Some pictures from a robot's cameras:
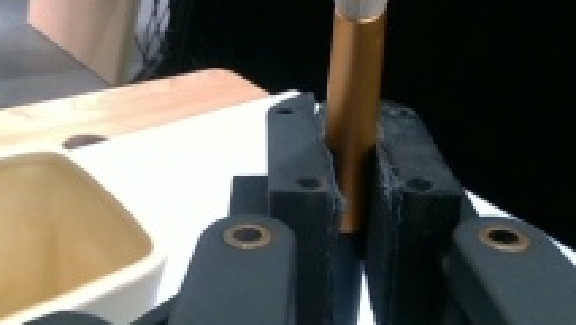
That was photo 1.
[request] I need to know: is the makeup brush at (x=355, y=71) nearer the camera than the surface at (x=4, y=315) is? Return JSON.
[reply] {"result": true}
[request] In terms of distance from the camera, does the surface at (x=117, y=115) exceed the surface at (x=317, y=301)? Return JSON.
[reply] {"result": true}
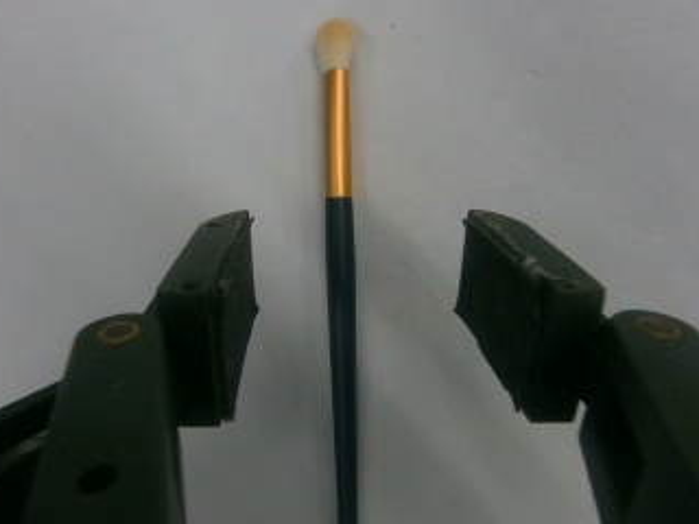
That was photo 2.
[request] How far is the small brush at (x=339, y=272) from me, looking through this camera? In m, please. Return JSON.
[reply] {"result_m": 0.132}
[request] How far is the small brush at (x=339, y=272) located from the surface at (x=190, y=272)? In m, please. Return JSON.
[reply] {"result_m": 0.059}
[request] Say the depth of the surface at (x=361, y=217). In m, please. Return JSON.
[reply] {"result_m": 0.136}
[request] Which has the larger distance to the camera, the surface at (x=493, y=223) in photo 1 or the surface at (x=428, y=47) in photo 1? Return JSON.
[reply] {"result": "surface at (x=428, y=47) in photo 1"}
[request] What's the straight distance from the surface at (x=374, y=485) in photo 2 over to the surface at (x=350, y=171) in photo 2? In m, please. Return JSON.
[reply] {"result_m": 0.091}
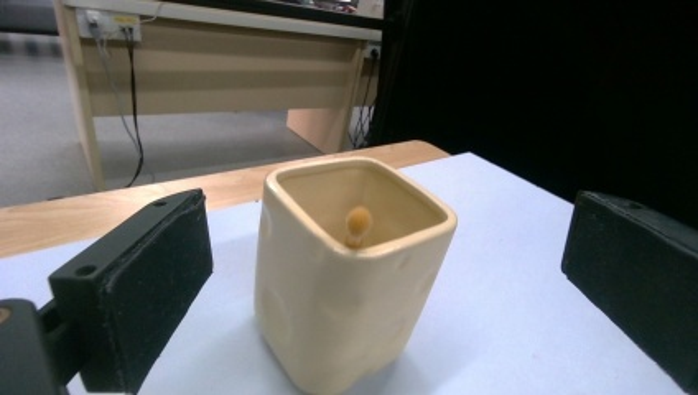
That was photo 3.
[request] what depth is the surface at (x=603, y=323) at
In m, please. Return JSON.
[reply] {"result_m": 0.304}
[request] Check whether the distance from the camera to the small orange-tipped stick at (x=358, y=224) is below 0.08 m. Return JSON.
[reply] {"result": false}
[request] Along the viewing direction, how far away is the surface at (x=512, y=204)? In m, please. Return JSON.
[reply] {"result_m": 0.465}
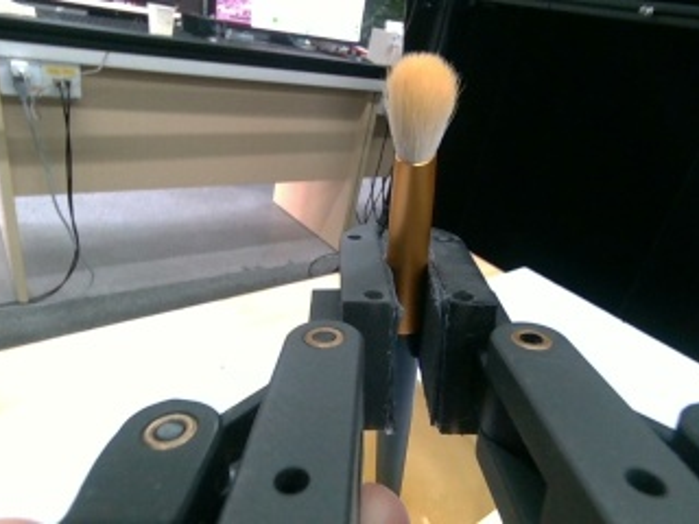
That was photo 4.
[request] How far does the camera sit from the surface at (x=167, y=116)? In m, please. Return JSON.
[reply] {"result_m": 1.407}
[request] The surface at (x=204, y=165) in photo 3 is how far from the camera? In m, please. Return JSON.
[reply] {"result_m": 1.798}
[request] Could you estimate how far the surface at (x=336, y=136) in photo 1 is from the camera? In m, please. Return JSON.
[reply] {"result_m": 0.095}
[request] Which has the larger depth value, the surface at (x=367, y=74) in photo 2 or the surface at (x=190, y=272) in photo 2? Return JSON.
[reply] {"result": "surface at (x=367, y=74) in photo 2"}
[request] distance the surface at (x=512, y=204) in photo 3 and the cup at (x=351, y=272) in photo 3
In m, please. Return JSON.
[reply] {"result_m": 0.381}
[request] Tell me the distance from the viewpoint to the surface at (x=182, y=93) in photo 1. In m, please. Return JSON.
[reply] {"result_m": 0.608}
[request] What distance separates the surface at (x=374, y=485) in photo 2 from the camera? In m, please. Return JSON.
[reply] {"result_m": 0.139}
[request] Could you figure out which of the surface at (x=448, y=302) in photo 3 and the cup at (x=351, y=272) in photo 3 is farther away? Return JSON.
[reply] {"result": "surface at (x=448, y=302) in photo 3"}
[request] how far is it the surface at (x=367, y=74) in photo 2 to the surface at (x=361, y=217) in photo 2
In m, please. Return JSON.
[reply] {"result_m": 0.040}
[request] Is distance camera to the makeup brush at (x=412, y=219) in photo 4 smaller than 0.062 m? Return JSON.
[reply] {"result": false}
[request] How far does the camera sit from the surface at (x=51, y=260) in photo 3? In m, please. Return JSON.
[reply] {"result_m": 0.254}
